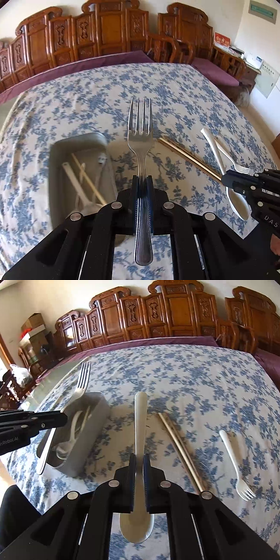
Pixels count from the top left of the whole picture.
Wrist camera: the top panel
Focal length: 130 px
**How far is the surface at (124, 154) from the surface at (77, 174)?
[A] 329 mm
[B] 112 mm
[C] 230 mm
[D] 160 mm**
B

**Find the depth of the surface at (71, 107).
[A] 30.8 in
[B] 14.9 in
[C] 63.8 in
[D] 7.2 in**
B

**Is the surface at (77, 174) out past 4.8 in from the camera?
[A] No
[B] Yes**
B

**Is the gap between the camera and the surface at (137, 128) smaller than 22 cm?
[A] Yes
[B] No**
A

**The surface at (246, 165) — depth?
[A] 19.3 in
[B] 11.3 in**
B

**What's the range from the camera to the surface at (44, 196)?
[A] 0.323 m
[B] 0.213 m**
B

